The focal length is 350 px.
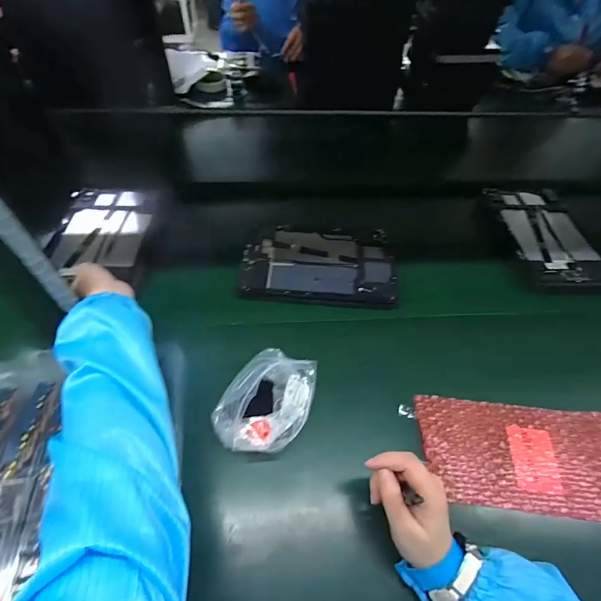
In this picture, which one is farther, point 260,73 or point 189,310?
point 260,73

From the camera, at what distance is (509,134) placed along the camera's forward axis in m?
1.154

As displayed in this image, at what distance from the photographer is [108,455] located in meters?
0.258

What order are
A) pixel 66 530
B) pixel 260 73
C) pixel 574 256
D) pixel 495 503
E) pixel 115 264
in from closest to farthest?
pixel 66 530 → pixel 495 503 → pixel 115 264 → pixel 574 256 → pixel 260 73

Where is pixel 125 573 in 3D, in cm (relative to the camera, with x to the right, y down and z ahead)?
(-10.5, 16.4, 21.3)

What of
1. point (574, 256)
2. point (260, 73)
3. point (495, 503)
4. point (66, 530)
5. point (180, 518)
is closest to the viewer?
point (66, 530)

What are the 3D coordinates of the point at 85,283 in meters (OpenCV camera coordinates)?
(-0.260, -0.020, 0.428)

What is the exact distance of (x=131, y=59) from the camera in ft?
2.603

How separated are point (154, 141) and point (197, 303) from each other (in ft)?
1.897

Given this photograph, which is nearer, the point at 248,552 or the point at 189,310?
the point at 248,552

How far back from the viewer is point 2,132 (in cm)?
72.3

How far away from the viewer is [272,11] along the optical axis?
1.104 metres

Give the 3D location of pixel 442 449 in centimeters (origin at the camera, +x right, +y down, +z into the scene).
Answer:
(16.7, 17.4, 41.4)

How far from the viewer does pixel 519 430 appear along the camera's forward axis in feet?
1.413

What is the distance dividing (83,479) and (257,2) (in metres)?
1.369

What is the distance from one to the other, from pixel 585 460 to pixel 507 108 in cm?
100.7

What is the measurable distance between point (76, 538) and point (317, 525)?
24.0cm

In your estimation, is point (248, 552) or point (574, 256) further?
point (574, 256)

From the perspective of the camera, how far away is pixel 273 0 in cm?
108.3

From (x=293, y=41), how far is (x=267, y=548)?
3.815ft

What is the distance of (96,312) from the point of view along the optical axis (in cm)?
35.8

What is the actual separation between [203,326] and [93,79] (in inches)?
26.08

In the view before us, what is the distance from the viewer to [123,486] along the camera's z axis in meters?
0.242
